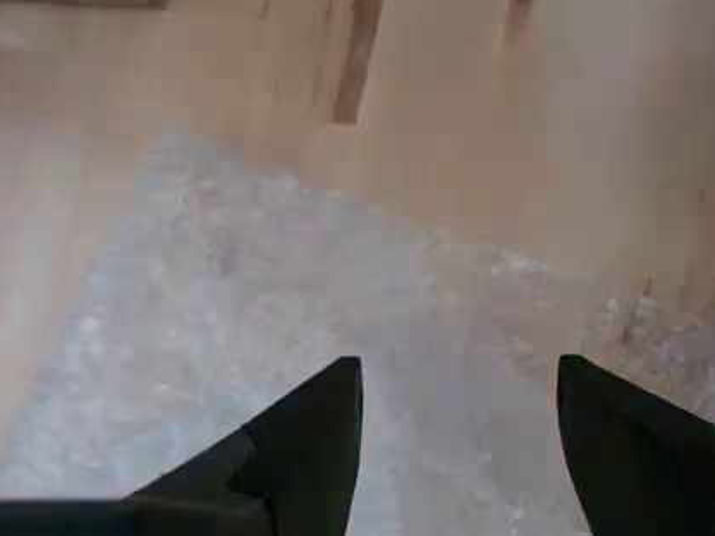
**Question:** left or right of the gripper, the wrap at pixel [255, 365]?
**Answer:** left

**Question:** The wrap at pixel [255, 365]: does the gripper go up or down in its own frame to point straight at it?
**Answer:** down

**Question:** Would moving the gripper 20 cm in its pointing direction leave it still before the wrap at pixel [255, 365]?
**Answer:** no

